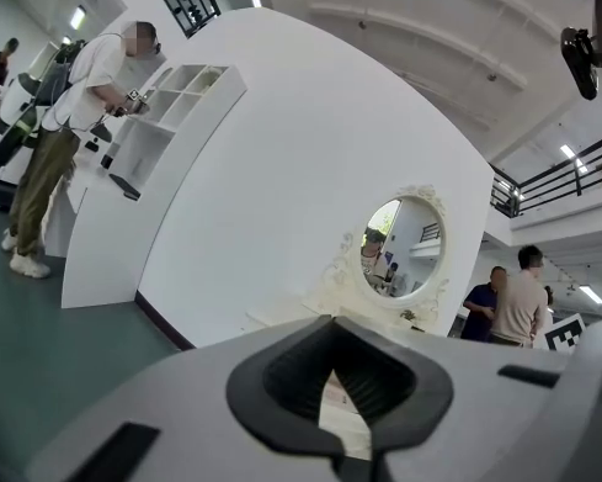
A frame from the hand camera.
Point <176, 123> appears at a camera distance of 43 in.
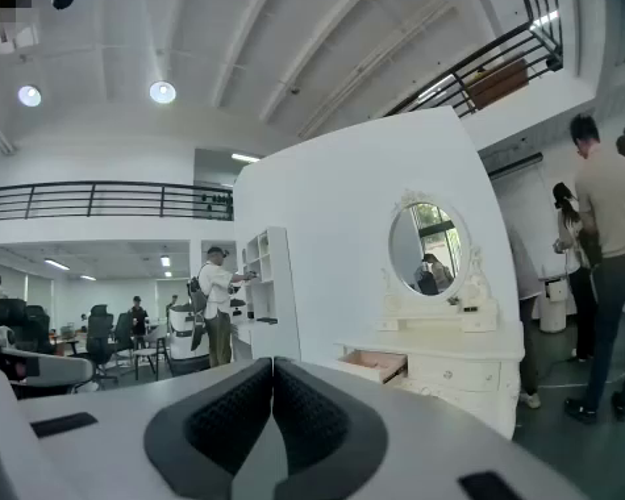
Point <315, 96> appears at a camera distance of 201 in.
